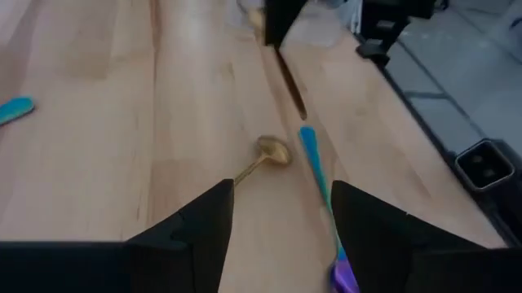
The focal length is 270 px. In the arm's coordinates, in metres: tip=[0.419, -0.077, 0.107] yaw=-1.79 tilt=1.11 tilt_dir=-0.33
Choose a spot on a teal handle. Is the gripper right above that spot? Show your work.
Teal handle: pixel (316, 172)
Spot straight below the gripper: (242, 277)
Error right in the image ≈ 0.069 m
Error up in the image ≈ 0.100 m
Image right, in the arm's axes = (cos(yaw), sin(yaw)) = (cos(-1.79), sin(-1.79)) = (-0.217, -0.976)
Image up, in the arm's axes = (-sin(yaw), cos(yaw)) = (0.976, -0.217)
Move = error right × image right + error up × image up = 0.069 × (-0.217, -0.976) + 0.100 × (0.976, -0.217) = (0.083, -0.089) m
New position = tip + move = (0.419, -0.077) + (0.083, -0.089) = (0.502, -0.166) m
Distance to move = √(0.083² + (-0.089)²) = 0.122 m
Lined up (within 0.02 m)? 0.122 ≥ 0.02, so no
